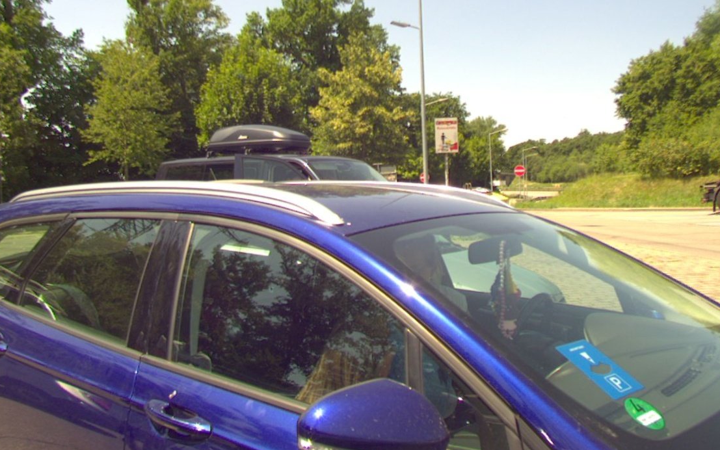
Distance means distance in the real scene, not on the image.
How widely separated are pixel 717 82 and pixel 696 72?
1.47 metres

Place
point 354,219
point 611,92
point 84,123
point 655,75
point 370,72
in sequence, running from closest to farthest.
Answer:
point 354,219, point 370,72, point 84,123, point 655,75, point 611,92

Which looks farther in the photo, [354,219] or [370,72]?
[370,72]

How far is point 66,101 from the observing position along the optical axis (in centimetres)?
3809

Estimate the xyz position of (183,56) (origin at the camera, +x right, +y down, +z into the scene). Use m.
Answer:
(-13.73, -12.75, 49.04)

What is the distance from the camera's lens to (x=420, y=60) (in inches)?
1060

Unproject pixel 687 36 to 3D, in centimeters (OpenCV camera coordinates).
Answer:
(2480, -1398, 4998)

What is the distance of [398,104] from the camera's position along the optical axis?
966 inches

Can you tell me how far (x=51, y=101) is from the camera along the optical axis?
36.8 meters

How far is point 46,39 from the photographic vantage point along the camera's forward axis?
116ft

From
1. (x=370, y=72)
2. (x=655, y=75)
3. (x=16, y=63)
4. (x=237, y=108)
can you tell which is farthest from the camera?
(x=655, y=75)

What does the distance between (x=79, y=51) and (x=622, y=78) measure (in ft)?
133

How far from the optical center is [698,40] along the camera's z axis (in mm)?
57484

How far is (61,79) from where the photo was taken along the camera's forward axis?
37.8 metres

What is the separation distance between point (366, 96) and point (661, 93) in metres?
31.2

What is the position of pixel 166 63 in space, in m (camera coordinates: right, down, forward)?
(-13.95, -11.28, 45.38)

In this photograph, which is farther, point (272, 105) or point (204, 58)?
point (204, 58)

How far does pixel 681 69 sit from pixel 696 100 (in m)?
3.99

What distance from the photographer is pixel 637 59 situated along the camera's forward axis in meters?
51.8

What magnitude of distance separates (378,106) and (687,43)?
36.2 meters

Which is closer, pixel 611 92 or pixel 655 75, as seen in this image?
pixel 655 75

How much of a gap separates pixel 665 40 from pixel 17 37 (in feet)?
144

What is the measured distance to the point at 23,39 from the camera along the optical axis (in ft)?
115
